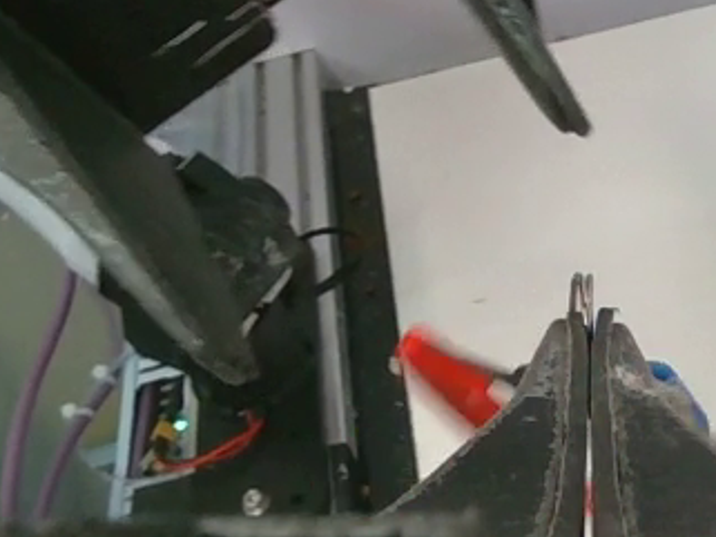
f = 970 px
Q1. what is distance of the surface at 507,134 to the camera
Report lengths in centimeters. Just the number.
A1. 67.0

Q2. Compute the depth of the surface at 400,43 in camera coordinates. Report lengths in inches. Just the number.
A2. 31.1

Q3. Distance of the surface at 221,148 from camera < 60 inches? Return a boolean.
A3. true

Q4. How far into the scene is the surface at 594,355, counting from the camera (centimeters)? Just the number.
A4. 12.3

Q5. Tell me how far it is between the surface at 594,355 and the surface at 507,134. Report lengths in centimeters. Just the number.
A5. 56.3

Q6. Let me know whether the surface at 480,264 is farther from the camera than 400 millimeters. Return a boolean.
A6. true

